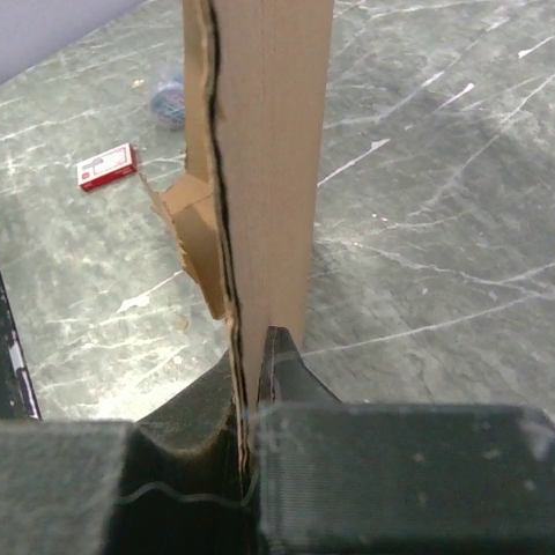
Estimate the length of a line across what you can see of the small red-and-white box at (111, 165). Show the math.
Real size ≈ 7.4 cm
Endpoints: (77, 179), (134, 156)
Size in pixels = √((134 − 77)² + (179 − 156)²) = 61 px
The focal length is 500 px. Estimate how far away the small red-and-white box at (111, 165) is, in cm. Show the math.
Distance = focal length × real size ÷ size in pixels = 500 × 7.4 ÷ 61 = 60.7 cm
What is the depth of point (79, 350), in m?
0.481
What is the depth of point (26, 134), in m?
0.680
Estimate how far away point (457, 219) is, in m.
0.458
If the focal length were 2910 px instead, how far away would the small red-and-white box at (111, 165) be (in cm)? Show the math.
Distance = focal length × real size ÷ size in pixels = 2910 × 7.4 ÷ 61 = 353.0 cm
